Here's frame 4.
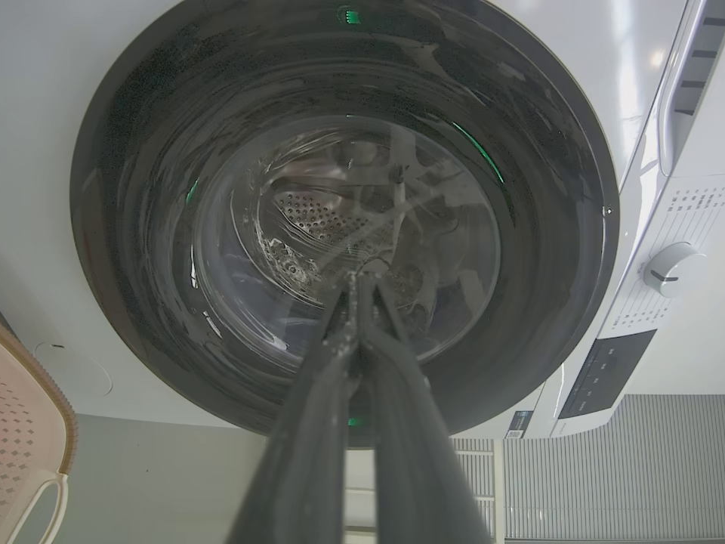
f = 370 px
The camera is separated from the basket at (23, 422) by 43.5 centimetres.
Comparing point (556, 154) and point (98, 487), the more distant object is point (98, 487).
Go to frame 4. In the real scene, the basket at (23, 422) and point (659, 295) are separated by 76.8 centimetres, point to point.
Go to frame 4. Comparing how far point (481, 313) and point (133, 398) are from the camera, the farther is point (133, 398).
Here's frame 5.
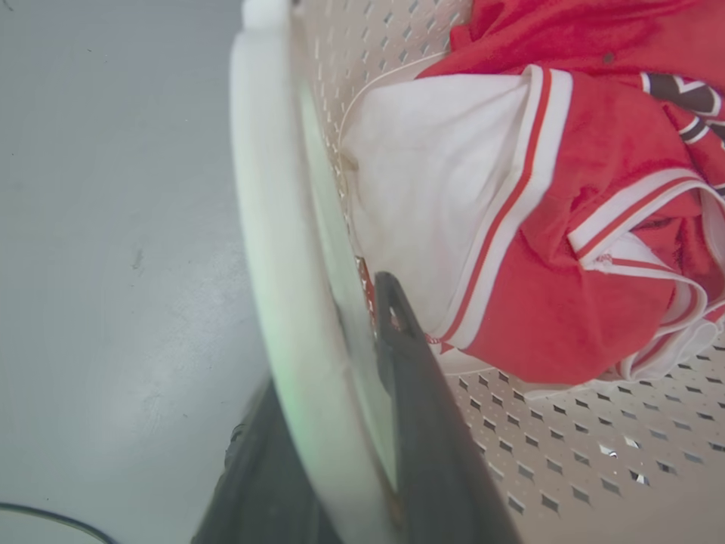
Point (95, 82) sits 36.3 centimetres from the camera.
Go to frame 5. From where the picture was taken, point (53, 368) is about 35.5 centimetres away.
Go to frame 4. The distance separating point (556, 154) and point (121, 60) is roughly 34.9 centimetres.
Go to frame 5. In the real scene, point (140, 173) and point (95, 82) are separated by 11.1 centimetres, point to point.
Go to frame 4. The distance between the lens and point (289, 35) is 26.1 centimetres.
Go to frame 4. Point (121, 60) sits 27.5 centimetres from the camera.
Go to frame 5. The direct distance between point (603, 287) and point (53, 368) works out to 46.6 centimetres.
